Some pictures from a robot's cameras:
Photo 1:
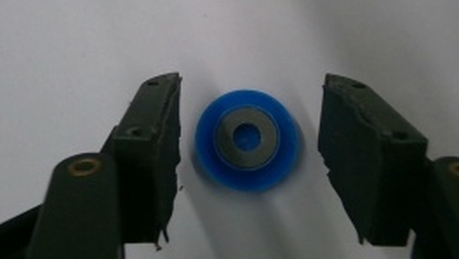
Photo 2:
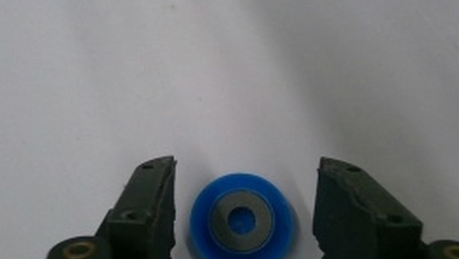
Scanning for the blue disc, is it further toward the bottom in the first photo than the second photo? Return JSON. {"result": "no"}
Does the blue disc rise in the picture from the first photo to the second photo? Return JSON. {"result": "no"}
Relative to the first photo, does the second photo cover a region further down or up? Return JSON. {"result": "up"}
